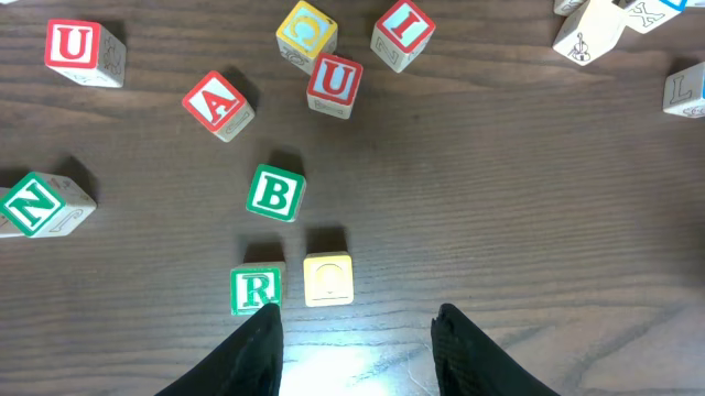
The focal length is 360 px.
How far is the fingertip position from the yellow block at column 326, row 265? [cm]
~12.8 cm.

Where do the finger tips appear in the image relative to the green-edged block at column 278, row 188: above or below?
Below.

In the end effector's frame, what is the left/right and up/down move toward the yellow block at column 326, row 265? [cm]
1.7 cm left / 6.3 cm down.

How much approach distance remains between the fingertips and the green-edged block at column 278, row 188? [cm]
~13.1 cm.

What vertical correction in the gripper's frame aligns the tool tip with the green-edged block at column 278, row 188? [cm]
2.0 cm down.

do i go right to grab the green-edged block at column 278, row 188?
No.

